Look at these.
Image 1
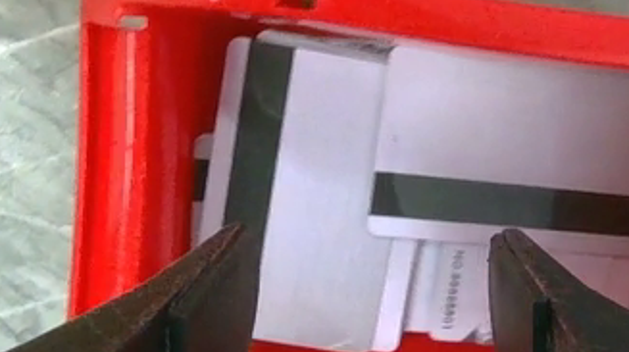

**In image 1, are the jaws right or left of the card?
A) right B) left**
B

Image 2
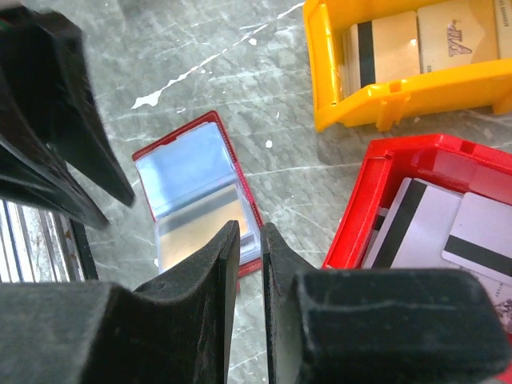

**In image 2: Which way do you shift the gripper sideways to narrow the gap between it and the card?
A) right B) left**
A

